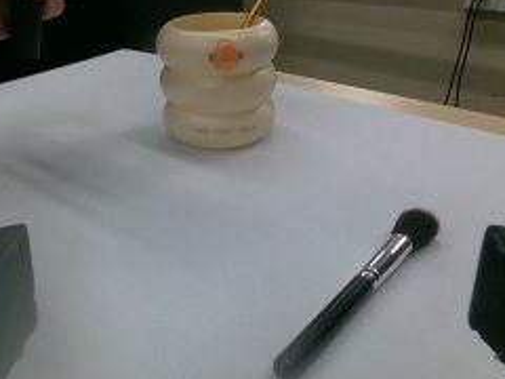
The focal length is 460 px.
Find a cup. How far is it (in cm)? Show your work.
Pixel: (217, 74)
Opposite edges: (160, 81), (274, 81)
Size in the image = 274 - 160 = 114 px
Actual size ≈ 9.6 cm
Distance = focal length · actual size / size in the image = 460 · 9.6 / 114 = 38.7 cm
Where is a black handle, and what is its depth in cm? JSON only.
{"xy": [26, 5], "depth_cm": 34.3}
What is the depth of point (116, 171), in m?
0.37
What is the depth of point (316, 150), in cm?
38.9
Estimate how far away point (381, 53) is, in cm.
149.8
